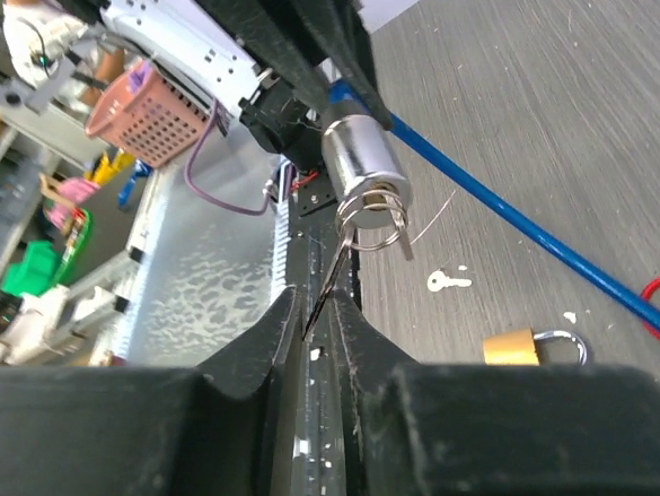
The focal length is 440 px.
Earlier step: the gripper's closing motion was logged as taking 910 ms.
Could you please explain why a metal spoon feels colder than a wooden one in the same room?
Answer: Metal conducts heat away from your hand faster than wood does.
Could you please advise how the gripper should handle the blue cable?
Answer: Move it gently and avoid pulling, kinking or pinching it.
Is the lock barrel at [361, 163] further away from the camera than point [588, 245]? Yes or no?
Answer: no
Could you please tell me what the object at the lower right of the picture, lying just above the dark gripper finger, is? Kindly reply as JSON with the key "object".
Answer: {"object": "padlock"}
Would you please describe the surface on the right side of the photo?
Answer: A grey, wood-grained surface
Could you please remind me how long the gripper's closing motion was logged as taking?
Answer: 910 ms
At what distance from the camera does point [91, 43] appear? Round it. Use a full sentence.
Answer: The distance between the lens and point [91, 43] is 0.79 meters.
